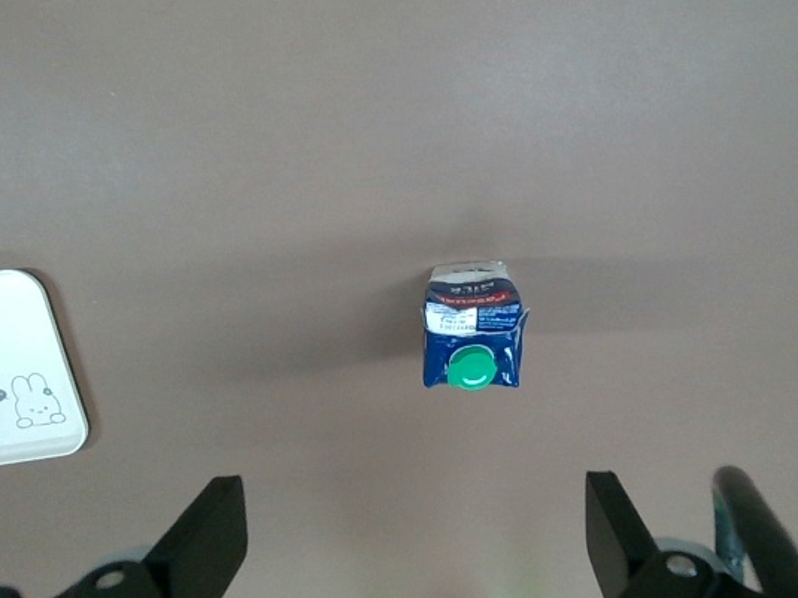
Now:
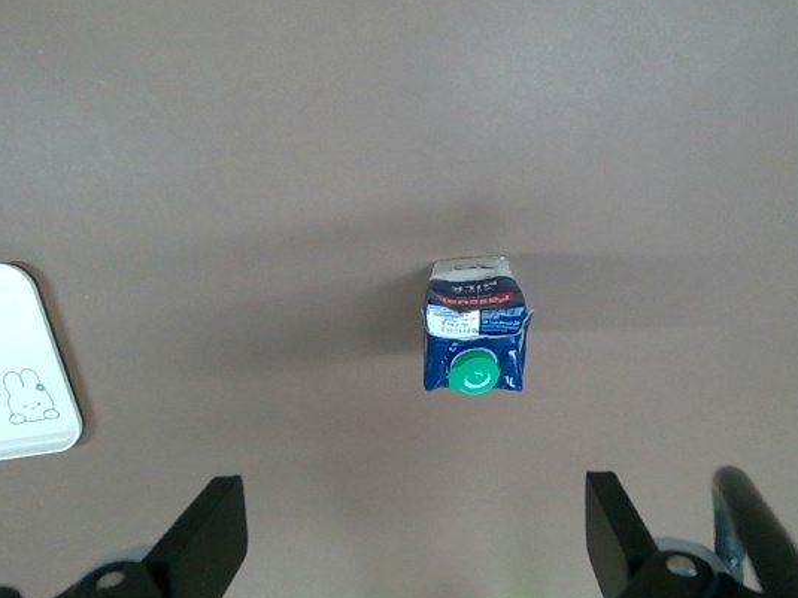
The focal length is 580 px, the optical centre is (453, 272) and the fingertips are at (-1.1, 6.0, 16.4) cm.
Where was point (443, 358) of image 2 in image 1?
[442, 354]
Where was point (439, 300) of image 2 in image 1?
[438, 299]
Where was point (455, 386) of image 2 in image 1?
[454, 382]
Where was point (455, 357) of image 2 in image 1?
[453, 353]
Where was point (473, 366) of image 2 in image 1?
[471, 362]
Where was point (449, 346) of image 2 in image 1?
[448, 343]
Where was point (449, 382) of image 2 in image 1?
[448, 378]
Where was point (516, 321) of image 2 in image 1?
[512, 318]
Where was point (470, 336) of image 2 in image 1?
[468, 332]
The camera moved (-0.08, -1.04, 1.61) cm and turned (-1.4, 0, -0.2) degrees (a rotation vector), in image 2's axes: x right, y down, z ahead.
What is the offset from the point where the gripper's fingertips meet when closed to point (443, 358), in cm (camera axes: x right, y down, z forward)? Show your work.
Same point in image 1: (442, 354)
Lens distortion: small
With the camera's turn undone = (442, 354) rotated by (1.4, 0, 0.2) degrees = (442, 340)
Disparity in y = 340 - 358 = -18 px
Pixels from centre = 340 - 272 = 68 px
Depth = (focal length * move down - pixels from centre * move ahead) / disparity = (580 * (-1.04) - 68 * 1.61) / (-18) = (-603.2 - 109.48) / (-18) = -712.68 / (-18) = 39.6 cm
Right of the camera = (x - centre x) * depth / focal length = (443 - 453) * 39.6 / 580 = -0.7 cm
Down from the camera = (y - centre y) * depth / focal length = (358 - 272) * 39.6 / 580 = 5.9 cm
Offset = (right, down, depth) - fingertips = (-0.7, 5.9, 39.6) - (-1.1, 6.0, 16.4) = (0.4, -0.1, 23.2) cm
Between the fingers? no
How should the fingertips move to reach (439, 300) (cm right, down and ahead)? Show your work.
Same point in image 1: (438, 299)
Lens distortion: small
With the camera's turn undone = (438, 299) rotated by (1.4, 0, 0.2) degrees = (438, 285)
Disparity in y = 285 - 300 = -15 px
Pixels from centre = 285 - 272 = 13 px
Depth = (focal length * move down - pixels from centre * move ahead) / disparity = (580 * (-1.04) - 13 * 1.61) / (-15) = (-603.2 - 20.93) / (-15) = -624.13 / (-15) = 41.6 cm
Right of the camera = (x - centre x) * depth / focal length = (439 - 453) * 41.6 / 580 = -1.0 cm
Down from the camera = (y - centre y) * depth / focal length = (300 - 272) * 41.6 / 580 = 2.0 cm
Offset = (right, down, depth) - fingertips = (-1.0, 2.0, 41.6) - (-1.1, 6.0, 16.4) = (0.1, -4.0, 25.2) cm
Between the fingers? no
